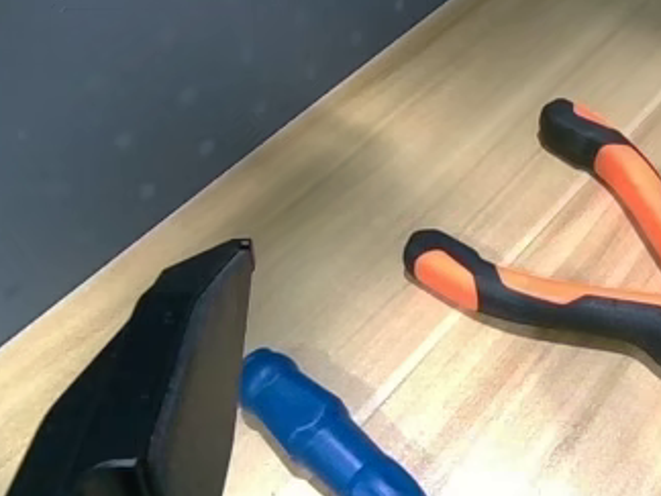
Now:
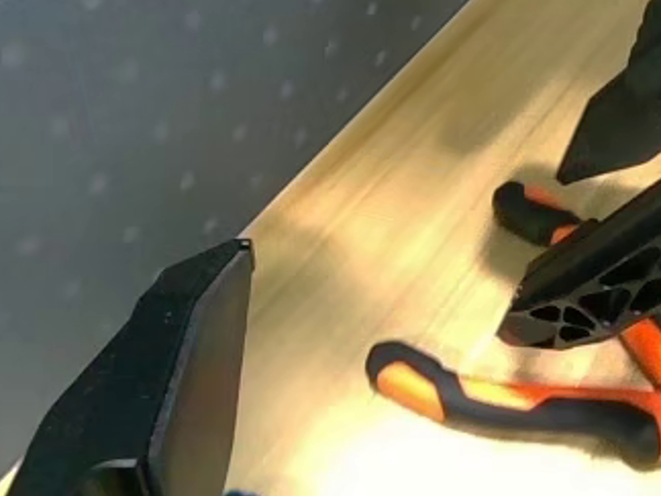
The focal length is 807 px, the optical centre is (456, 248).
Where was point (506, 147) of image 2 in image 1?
[560, 69]
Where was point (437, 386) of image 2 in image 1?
[474, 275]
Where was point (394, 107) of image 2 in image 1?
[449, 25]
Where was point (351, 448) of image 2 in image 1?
[383, 328]
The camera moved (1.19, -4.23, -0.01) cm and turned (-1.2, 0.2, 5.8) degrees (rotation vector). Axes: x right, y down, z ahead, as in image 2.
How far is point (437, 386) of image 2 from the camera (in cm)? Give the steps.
In image 1: (474, 275)
Lens distortion: small
Corrected for the turn = (474, 275) rotated by (1.2, -0.2, -5.8) degrees = (473, 256)
Disparity in y = 256 - 386 = -130 px
Pixels from centre = 256 - 248 = 8 px
Depth = (focal length · move down - pixels from centre · move ahead) / disparity = (807 · (-4.23) - 8 · (-0.01)) / (-130) = (-3413.61 - (-0.08)) / (-130) = -3413.53 / (-130) = 26.3 cm
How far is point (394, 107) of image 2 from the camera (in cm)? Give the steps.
In image 1: (449, 25)
Lens distortion: small
Corrected for the turn = (449, 25) rotated by (1.2, -0.2, -5.8) degrees = (423, 9)
Disparity in y = 9 - 107 = -98 px
Pixels from centre = 9 - 248 = -239 px
Depth = (focal length · move down - pixels from centre · move ahead) / disparity = (807 · (-4.23) - (-239) · (-0.01)) / (-98) = (-3413.61 - 2.39) / (-98) = -3416 / (-98) = 34.9 cm
